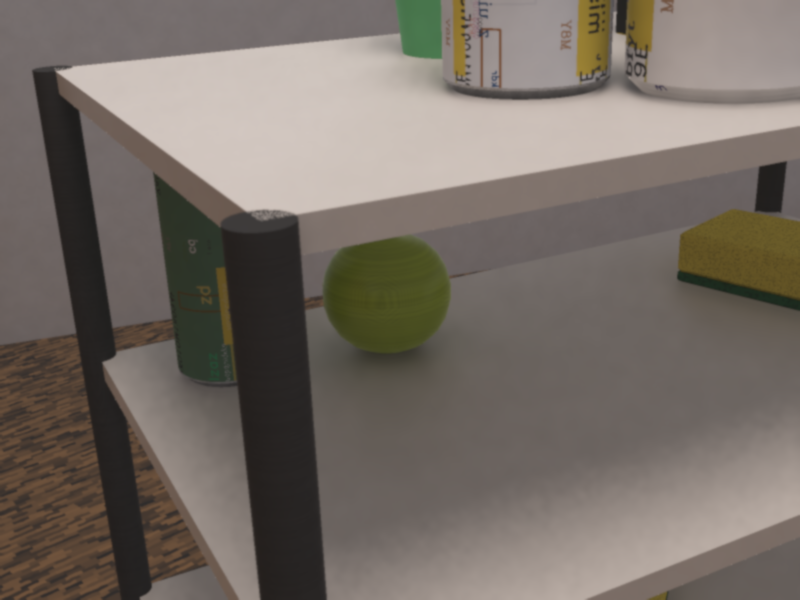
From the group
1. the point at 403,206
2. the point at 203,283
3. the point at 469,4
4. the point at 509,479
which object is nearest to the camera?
the point at 403,206

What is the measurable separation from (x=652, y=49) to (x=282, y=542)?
0.712ft

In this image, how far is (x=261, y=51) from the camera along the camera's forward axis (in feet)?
1.711

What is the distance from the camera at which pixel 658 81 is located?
14.28 inches

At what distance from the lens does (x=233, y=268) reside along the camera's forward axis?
0.798 ft

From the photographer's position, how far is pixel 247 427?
26.0 cm

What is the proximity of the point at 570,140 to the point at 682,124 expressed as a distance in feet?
0.140

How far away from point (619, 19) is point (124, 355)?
31.9cm

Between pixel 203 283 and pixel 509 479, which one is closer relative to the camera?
pixel 509 479

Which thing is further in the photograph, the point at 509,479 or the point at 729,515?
the point at 509,479

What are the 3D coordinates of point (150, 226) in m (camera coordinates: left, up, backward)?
(0.988, 0.291, -4.002)

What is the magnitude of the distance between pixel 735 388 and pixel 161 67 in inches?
12.42

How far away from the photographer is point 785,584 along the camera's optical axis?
1.929 ft

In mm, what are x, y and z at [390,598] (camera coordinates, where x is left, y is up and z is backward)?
(3, -104, -350)

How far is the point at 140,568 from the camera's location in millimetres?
592

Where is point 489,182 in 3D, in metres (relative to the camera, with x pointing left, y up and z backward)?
(-0.024, 0.032, -0.274)

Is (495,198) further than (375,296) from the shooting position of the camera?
No

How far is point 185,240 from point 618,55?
8.65 inches

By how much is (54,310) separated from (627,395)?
149.84 inches

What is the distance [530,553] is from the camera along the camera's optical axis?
0.371 m

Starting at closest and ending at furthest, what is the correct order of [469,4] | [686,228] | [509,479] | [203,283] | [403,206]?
[403,206], [469,4], [509,479], [203,283], [686,228]

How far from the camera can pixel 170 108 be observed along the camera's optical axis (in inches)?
15.17

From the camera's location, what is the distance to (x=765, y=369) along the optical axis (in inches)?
19.87
